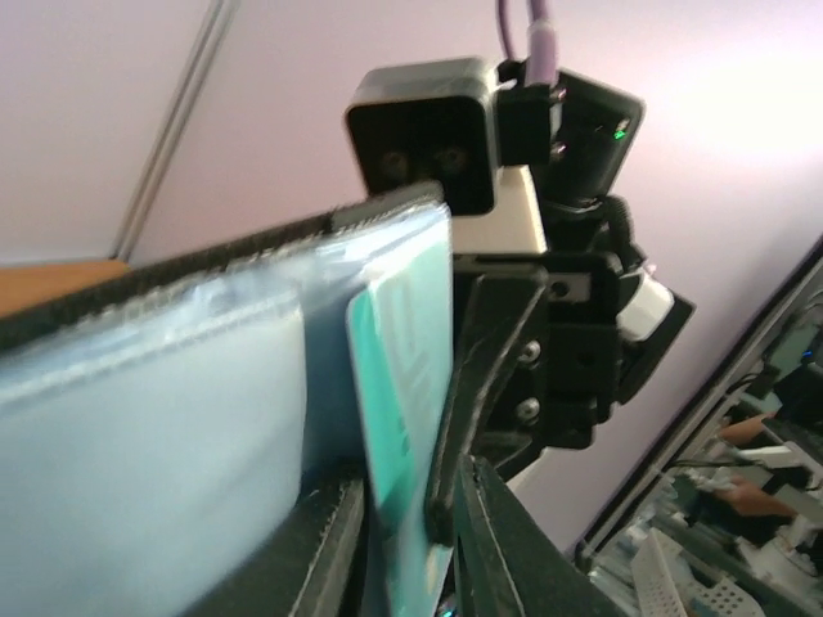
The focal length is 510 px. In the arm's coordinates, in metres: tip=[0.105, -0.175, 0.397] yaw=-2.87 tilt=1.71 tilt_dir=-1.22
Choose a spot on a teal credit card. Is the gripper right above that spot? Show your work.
Teal credit card: at (401, 315)
Going straight down, the gripper lands at: (410, 482)
Error right in the image ≈ -0.016 m
Error up in the image ≈ 0.006 m
Image right, in the arm's axes = (cos(yaw), sin(yaw)) = (cos(-2.87), sin(-2.87)) = (-0.963, -0.268)
Image up, in the arm's axes = (-sin(yaw), cos(yaw)) = (0.268, -0.963)
Move = error right × image right + error up × image up = -0.016 × (-0.963, -0.268) + 0.006 × (0.268, -0.963) = (0.017, -0.001) m
Target = tip + move = (0.105, -0.175) + (0.017, -0.001) = (0.122, -0.176) m
Length of the move = √(0.017² + (-0.001)²) = 0.017 m
Lined up (within 0.02 m)? 0.017 < 0.02, so yes
